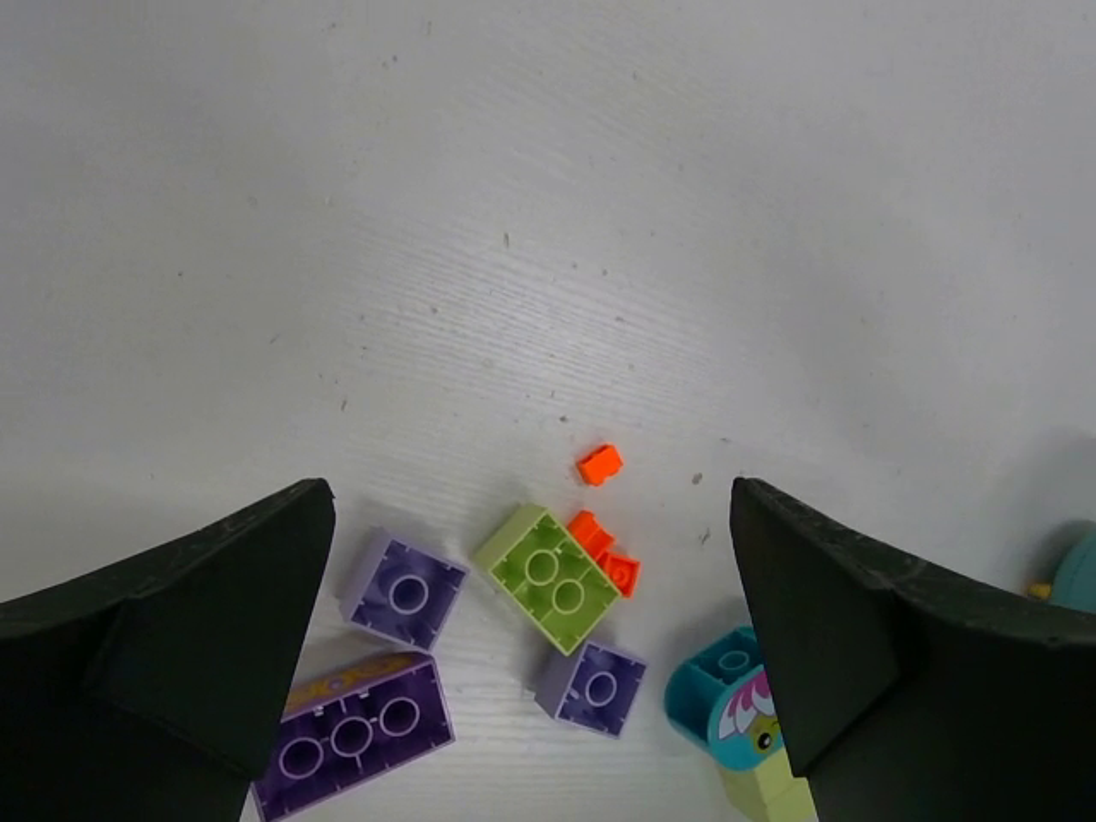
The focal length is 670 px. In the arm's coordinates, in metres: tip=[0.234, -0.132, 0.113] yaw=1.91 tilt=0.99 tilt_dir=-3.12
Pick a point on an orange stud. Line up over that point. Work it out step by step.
Orange stud: at (603, 461)
Spot straight below the gripper: (415, 472)
Gap right in the image ≈ 0.075 m
Gap up in the image ≈ 0.002 m
Image right, in the arm's axes = (cos(yaw), sin(yaw)) = (cos(1.91), sin(1.91)) = (-0.333, 0.943)
Image up, in the arm's axes = (-sin(yaw), cos(yaw)) = (-0.943, -0.333)
Move = gap right × image right + gap up × image up = 0.075 × (-0.333, 0.943) + 0.002 × (-0.943, -0.333) = (-0.027, 0.070) m
Goal = tip + move = (0.234, -0.132) + (-0.027, 0.070) = (0.207, -0.062) m
Distance to move = √((-0.027)² + 0.070²) = 0.075 m
Lined up before the move (within 0.02 m)? 0.075 ≥ 0.02, so no
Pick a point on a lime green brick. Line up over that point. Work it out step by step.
Lime green brick: at (535, 560)
Spot straight below the gripper: (415, 472)
Gap right in the image ≈ 0.042 m
Gap up in the image ≈ -0.034 m
Image right, in the arm's axes = (cos(yaw), sin(yaw)) = (cos(1.91), sin(1.91)) = (-0.333, 0.943)
Image up, in the arm's axes = (-sin(yaw), cos(yaw)) = (-0.943, -0.333)
Move = gap right × image right + gap up × image up = 0.042 × (-0.333, 0.943) + (-0.034) × (-0.943, -0.333) = (0.018, 0.051) m
Goal = tip + move = (0.234, -0.132) + (0.018, 0.051) = (0.252, -0.081) m
Distance to move = √(0.018² + 0.051²) = 0.054 m
Lined up before the move (within 0.02 m)? 0.054 ≥ 0.02, so no
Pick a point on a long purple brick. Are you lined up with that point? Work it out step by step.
Long purple brick: at (370, 718)
Spot straight below the gripper: (415, 472)
Gap right in the image ≈ -0.018 m
Gap up in the image ≈ -0.082 m
Image right, in the arm's axes = (cos(yaw), sin(yaw)) = (cos(1.91), sin(1.91)) = (-0.333, 0.943)
Image up, in the arm's axes = (-sin(yaw), cos(yaw)) = (-0.943, -0.333)
Move = gap right × image right + gap up × image up = -0.018 × (-0.333, 0.943) + (-0.082) × (-0.943, -0.333) = (0.083, 0.010) m
Goal = tip + move = (0.234, -0.132) + (0.083, 0.010) = (0.317, -0.122) m
Distance to move = √(0.083² + 0.010²) = 0.084 m
Lined up (within 0.02 m)? 0.084 ≥ 0.02, so no
